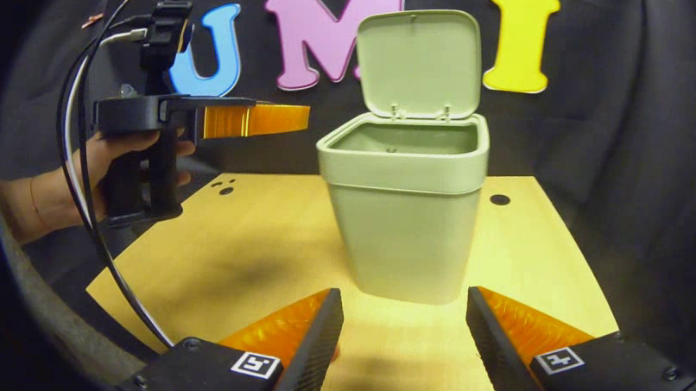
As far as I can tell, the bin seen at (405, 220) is 302mm from the camera.
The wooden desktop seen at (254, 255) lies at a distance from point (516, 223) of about 571mm.
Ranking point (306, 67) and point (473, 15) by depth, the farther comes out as point (306, 67).
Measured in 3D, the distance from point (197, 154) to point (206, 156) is 54mm.
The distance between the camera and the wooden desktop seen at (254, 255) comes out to 574mm.
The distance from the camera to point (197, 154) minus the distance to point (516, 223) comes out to 456mm.
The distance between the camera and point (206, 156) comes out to 962mm.
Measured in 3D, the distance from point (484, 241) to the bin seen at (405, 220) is 283mm.
